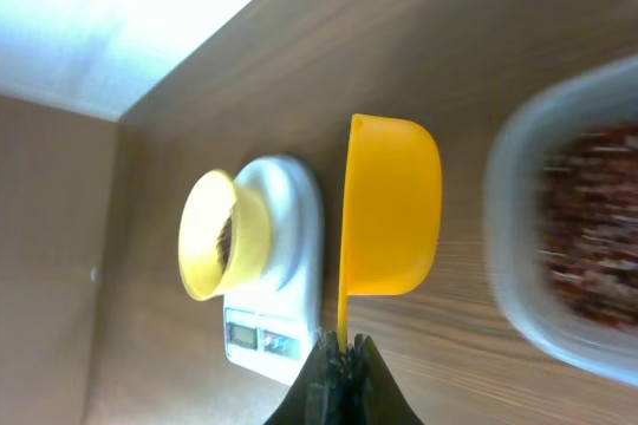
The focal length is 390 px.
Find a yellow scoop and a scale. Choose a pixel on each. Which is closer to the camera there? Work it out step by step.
Yellow scoop: at (392, 184), depth ~ 11.2 cm
Scale: at (272, 305), depth ~ 37.6 cm
Comparison: 11.2 < 37.6
Closer to the camera: yellow scoop
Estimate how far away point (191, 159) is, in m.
0.64
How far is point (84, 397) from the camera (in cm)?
93.6
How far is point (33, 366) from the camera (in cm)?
88.3
